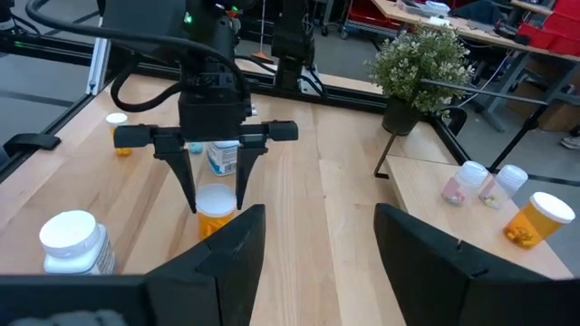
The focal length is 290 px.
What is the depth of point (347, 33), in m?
3.92
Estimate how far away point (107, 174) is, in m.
0.40
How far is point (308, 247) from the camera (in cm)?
37.4
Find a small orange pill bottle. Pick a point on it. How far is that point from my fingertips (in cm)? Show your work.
Where the fingertips would meet: pixel (319, 213), depth ≈ 10.9 cm
Small orange pill bottle: pixel (546, 213), depth ≈ 34.4 cm
Forward = object depth − fingertip depth = 34.4 − 10.9 = 23.5 cm
Right of the fingertips ≈ 29.3 cm
Down from the fingertips ≈ 4.0 cm
Straight-line distance = √(forward² + right² + down²) = √(23.5² + 29.3² + 4.0²) = 37.8 cm
